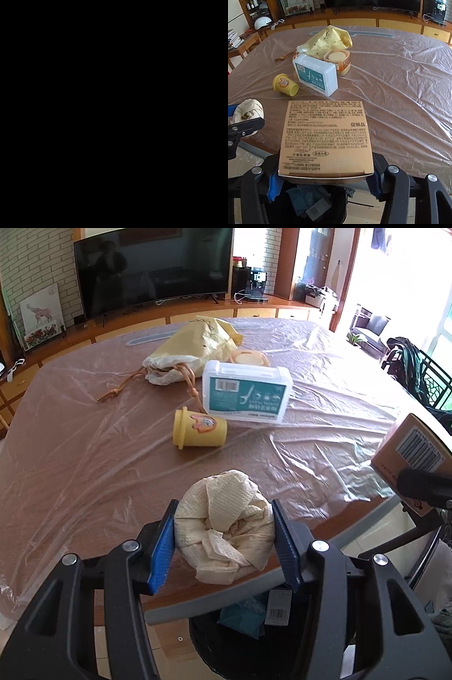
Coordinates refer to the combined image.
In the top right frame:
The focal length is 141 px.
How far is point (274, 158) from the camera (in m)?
0.088
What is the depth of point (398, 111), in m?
0.199
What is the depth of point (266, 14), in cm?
166.8
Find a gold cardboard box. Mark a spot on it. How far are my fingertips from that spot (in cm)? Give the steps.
Where the fingertips would meet: pixel (326, 148), depth ≈ 12.9 cm
Gold cardboard box: pixel (326, 137), depth ≈ 8.7 cm
Forward = object depth - fingertip depth = 8.7 - 12.9 = -4.2 cm
Right of the fingertips ≈ 0.0 cm
Down from the fingertips ≈ -1.9 cm
Straight-line distance = sqrt(forward^2 + right^2 + down^2) = sqrt((-4.2)^2 + 0.0^2 + (-1.9)^2) = 4.6 cm
